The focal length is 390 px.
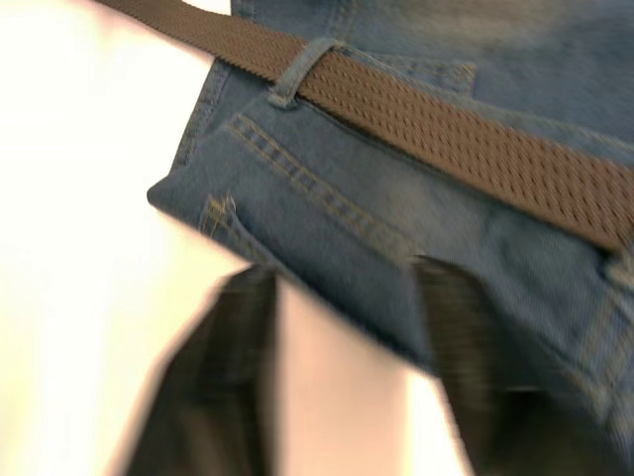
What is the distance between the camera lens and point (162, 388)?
63 mm

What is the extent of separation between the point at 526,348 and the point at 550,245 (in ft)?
0.28

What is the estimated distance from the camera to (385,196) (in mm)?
152

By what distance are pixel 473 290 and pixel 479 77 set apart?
0.13m

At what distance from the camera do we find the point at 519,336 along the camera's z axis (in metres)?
0.07

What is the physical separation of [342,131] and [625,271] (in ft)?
0.38

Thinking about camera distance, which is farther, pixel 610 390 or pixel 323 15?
pixel 323 15

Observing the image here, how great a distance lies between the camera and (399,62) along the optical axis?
0.18 metres

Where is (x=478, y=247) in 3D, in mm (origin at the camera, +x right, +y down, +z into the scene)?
(58, 4, 138)

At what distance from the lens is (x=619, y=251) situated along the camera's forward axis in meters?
0.12

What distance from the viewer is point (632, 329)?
119 millimetres

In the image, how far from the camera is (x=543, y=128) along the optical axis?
0.502 ft

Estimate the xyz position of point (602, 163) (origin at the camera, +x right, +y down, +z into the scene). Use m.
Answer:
(0.103, -0.026, 0.138)

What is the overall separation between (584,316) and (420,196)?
0.07m

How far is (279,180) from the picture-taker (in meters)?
0.17

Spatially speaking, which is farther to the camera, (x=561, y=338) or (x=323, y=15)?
(x=323, y=15)

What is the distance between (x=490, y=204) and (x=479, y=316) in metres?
0.09

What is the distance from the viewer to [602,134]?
146 mm

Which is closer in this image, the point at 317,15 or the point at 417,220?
the point at 417,220

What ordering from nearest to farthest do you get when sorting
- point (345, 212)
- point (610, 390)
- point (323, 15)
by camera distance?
point (610, 390), point (345, 212), point (323, 15)

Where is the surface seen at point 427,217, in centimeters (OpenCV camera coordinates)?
(4.2, -0.6, 14.5)

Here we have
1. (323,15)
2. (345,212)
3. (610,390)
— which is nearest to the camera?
(610,390)
